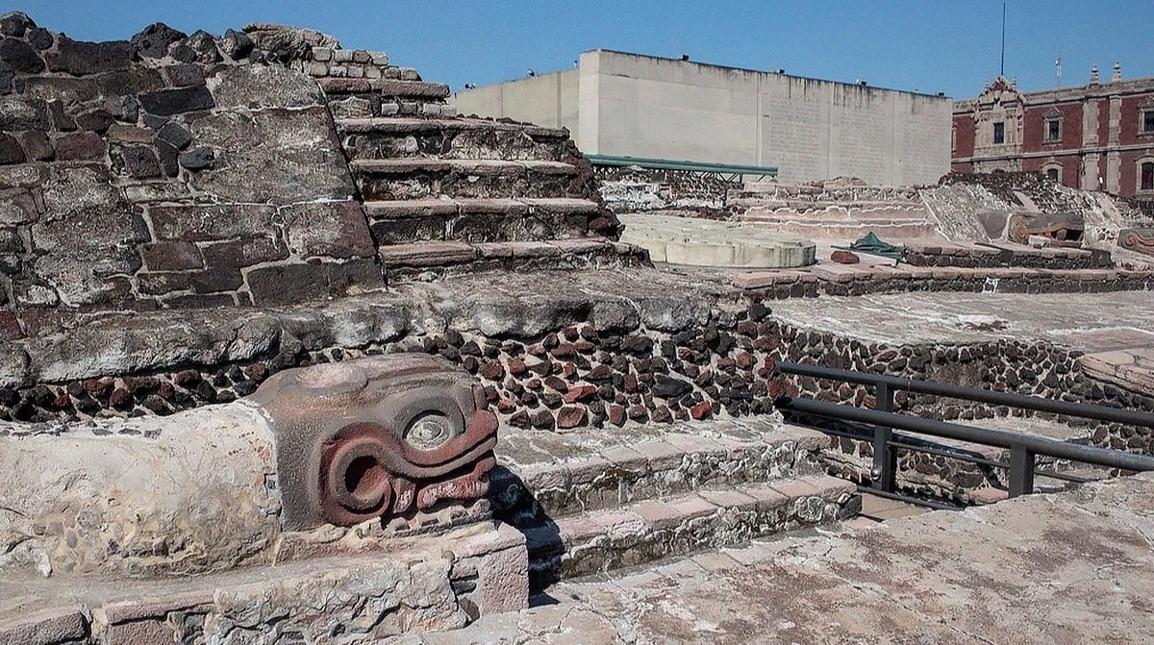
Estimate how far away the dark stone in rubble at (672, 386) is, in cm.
482.0
